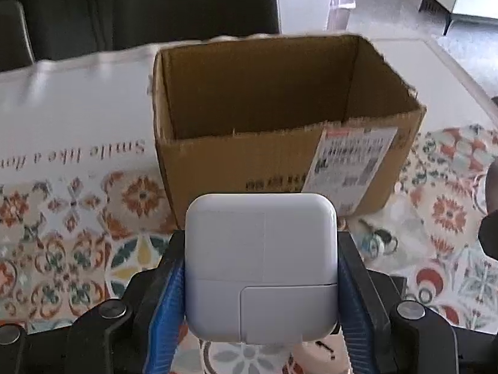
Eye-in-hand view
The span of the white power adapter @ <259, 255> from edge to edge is 3.8cm.
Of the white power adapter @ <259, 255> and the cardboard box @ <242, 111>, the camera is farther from the cardboard box.
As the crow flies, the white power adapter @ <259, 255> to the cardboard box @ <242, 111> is 35.2cm.
